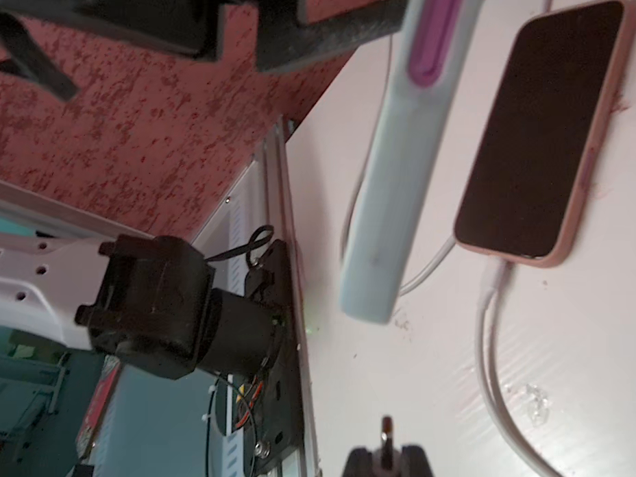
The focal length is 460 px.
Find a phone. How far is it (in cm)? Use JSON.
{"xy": [528, 184], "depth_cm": 25.7}
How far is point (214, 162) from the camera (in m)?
0.667
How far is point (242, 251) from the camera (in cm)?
43.0
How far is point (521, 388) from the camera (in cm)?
23.0
